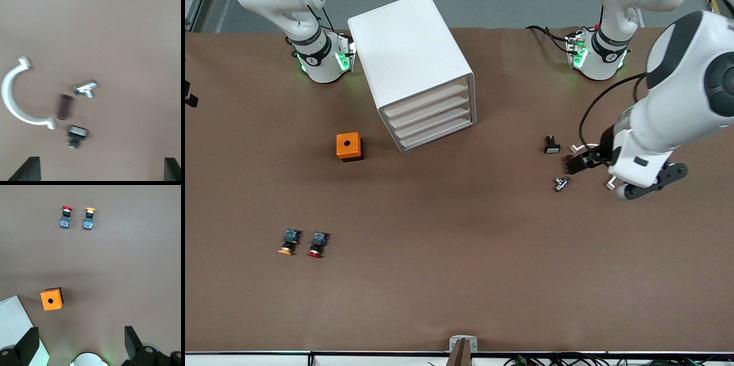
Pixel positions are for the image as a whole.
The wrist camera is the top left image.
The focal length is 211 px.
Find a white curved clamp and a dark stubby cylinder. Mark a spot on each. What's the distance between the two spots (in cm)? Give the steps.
White curved clamp: pixel (7, 90), depth ≈ 53.2 cm
Dark stubby cylinder: pixel (65, 107), depth ≈ 54.2 cm
Gap across the image ≈ 15.2 cm
Depth gap = 54.2 - 53.2 = 1.0 cm
Straight-line distance = sqrt(gap across the image^2 + depth gap^2) = sqrt(15.2^2 + 1.0^2) = 15.2 cm
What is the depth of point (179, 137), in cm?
59.7
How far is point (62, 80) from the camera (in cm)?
54.0
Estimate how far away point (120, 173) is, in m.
0.64
